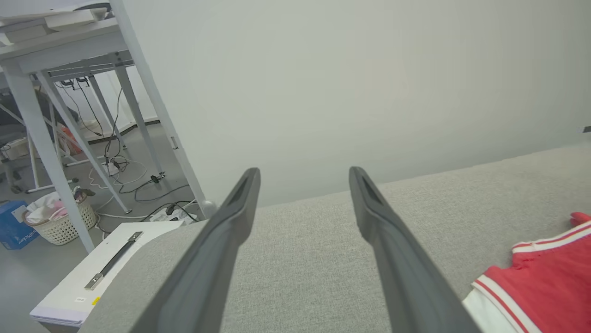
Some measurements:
Are the camera and pixel (316, 93) separated by more than 110 cm? Answer: no
Are the camera and pixel (122, 311) separated by more than 20 cm? Answer: yes
Are the camera and pixel (225, 257) separated by more than 11 cm? Answer: no
Are the camera and pixel (75, 298) separated by more than 30 cm? Answer: yes
Are the camera and pixel (92, 305) separated by more than 100 cm? Answer: no
Are the camera and pixel (546, 213) separated by more than 60 cm? Answer: no
